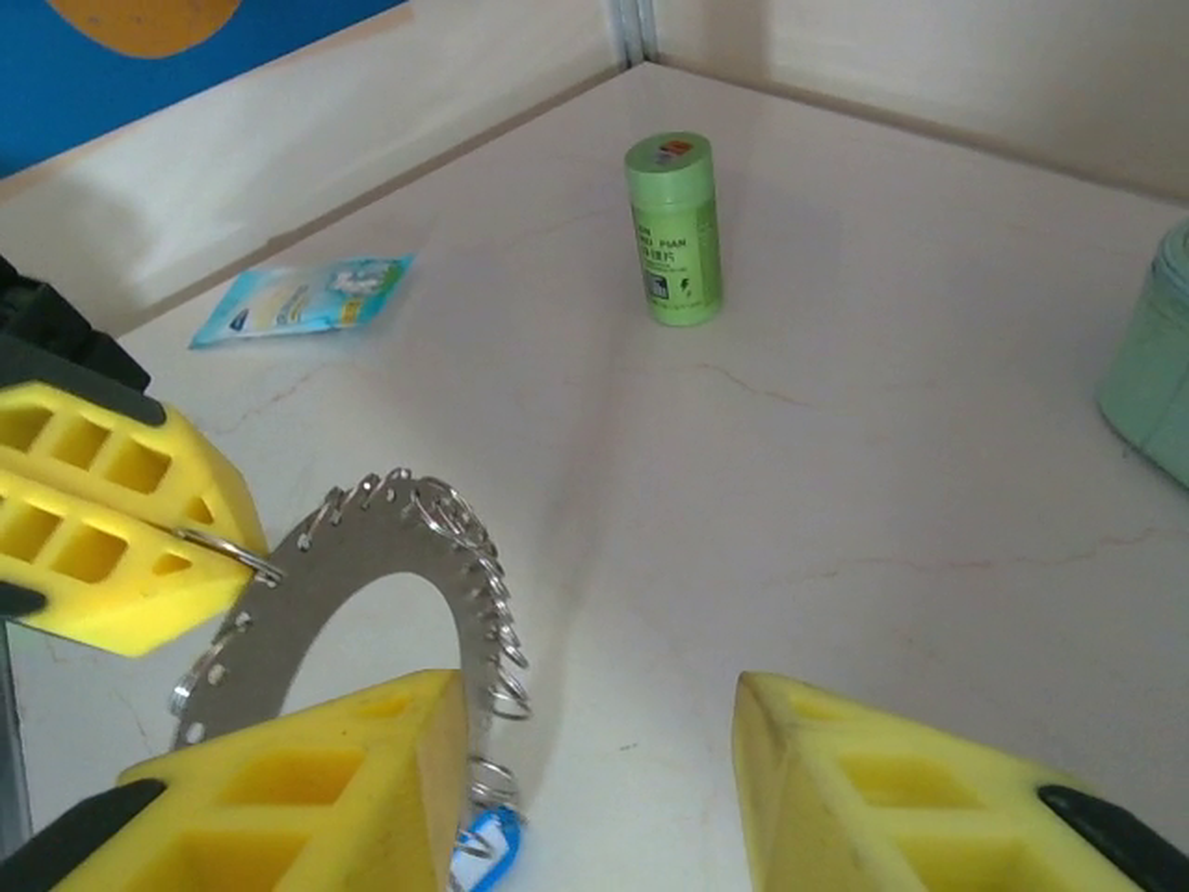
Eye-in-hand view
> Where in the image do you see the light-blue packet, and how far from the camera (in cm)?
(298, 300), 55.6 centimeters
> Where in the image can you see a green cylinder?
(671, 227)
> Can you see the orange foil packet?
no
